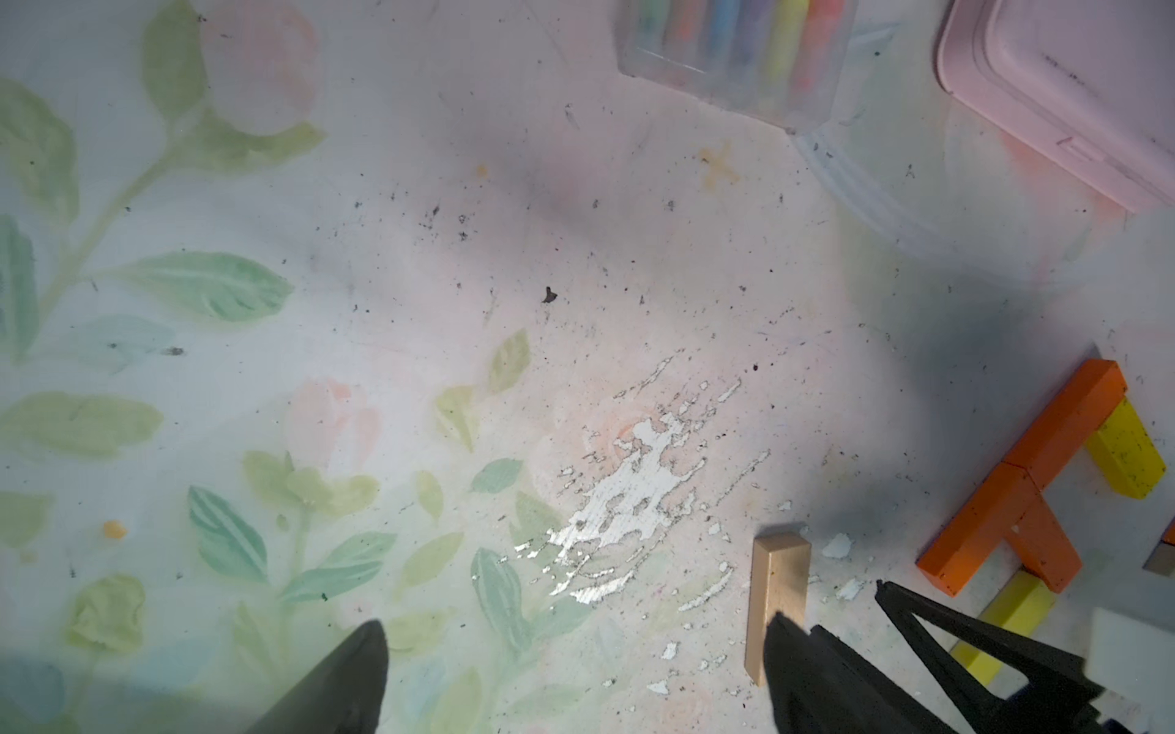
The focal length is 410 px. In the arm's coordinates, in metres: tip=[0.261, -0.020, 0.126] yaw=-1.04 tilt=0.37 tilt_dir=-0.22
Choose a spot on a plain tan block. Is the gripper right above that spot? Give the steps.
Plain tan block: pixel (781, 556)
Spot straight below the gripper: (515, 454)
Gap right in the picture: about 0.153 m
Gap up in the picture: about -0.070 m
Picture right, in the arm's axes = (cos(yaw), sin(yaw)) = (cos(-1.04), sin(-1.04)) = (0.506, -0.862)
Picture up, in the arm's axes = (-sin(yaw), cos(yaw)) = (0.862, 0.506)
Move = gap right * picture right + gap up * picture up = 0.153 * (0.506, -0.862) + (-0.070) * (0.862, 0.506) = (0.017, -0.167) m
New position = tip + move = (0.261, -0.020) + (0.017, -0.167) = (0.278, -0.187) m
Length of the move = sqrt(0.017^2 + (-0.167)^2) = 0.168 m
Lined up (within 0.02 m)? 0.168 >= 0.02, so no
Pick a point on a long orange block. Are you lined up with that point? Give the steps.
Long orange block: pixel (1005, 495)
Spot straight below the gripper: (515, 454)
Gap right in the picture: about 0.319 m
Gap up in the picture: about -0.049 m
Picture right, in the arm's axes = (cos(yaw), sin(yaw)) = (cos(-1.04), sin(-1.04)) = (0.506, -0.862)
Picture up, in the arm's axes = (-sin(yaw), cos(yaw)) = (0.862, 0.506)
Move = gap right * picture right + gap up * picture up = 0.319 * (0.506, -0.862) + (-0.049) * (0.862, 0.506) = (0.119, -0.300) m
New position = tip + move = (0.261, -0.020) + (0.119, -0.300) = (0.380, -0.320) m
Length of the move = sqrt(0.119^2 + (-0.300)^2) = 0.323 m
Lined up (within 0.02 m)? 0.323 >= 0.02, so no
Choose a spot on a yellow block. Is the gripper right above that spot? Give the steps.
Yellow block: pixel (1018, 610)
Spot straight below the gripper: (515, 454)
Gap right in the picture: about 0.359 m
Gap up in the picture: about -0.138 m
Picture right, in the arm's axes = (cos(yaw), sin(yaw)) = (cos(-1.04), sin(-1.04)) = (0.506, -0.862)
Picture up, in the arm's axes = (-sin(yaw), cos(yaw)) = (0.862, 0.506)
Move = gap right * picture right + gap up * picture up = 0.359 * (0.506, -0.862) + (-0.138) * (0.862, 0.506) = (0.063, -0.379) m
New position = tip + move = (0.261, -0.020) + (0.063, -0.379) = (0.324, -0.399) m
Length of the move = sqrt(0.063^2 + (-0.379)^2) = 0.384 m
Lined up (within 0.02 m)? 0.384 >= 0.02, so no
